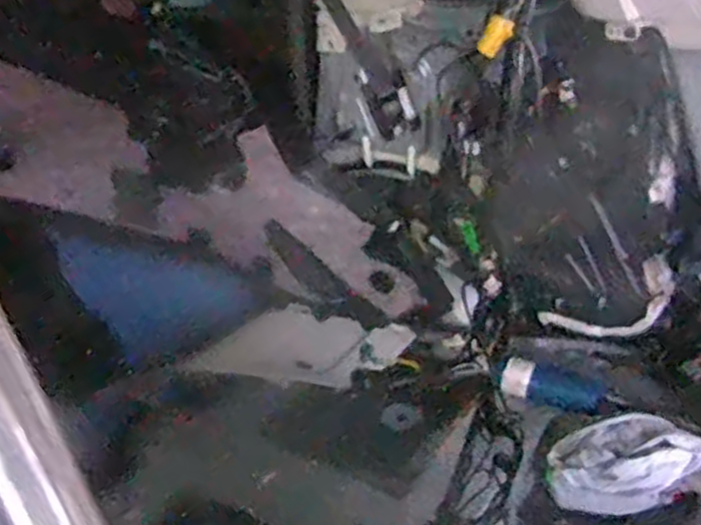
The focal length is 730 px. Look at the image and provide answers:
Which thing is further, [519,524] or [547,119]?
[547,119]

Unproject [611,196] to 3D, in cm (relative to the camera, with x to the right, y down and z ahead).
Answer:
(45.2, -11.4, 126.8)

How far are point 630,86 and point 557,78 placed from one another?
126 millimetres

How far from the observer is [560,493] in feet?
3.628

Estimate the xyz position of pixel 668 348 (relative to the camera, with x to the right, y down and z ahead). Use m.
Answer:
(0.569, 0.155, 1.290)

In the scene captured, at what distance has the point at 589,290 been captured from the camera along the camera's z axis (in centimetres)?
134.2

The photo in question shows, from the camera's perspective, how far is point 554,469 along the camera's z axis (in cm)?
111.6

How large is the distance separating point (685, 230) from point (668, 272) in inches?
3.32

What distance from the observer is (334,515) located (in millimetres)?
1046

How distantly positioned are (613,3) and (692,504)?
749mm

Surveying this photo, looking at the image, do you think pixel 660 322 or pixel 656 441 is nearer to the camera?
pixel 656 441

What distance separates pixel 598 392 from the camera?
126.5cm

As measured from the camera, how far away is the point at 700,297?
1.224 meters

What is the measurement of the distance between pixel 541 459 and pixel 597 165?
0.510 metres

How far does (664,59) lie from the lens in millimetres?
1096

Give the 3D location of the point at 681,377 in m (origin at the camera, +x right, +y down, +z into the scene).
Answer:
(0.585, 0.204, 1.270)

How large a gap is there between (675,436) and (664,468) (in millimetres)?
62

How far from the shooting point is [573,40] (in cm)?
118.0

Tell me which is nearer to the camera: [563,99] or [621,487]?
[621,487]

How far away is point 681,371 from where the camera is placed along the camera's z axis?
126.8 centimetres

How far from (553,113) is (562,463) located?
58.8 centimetres
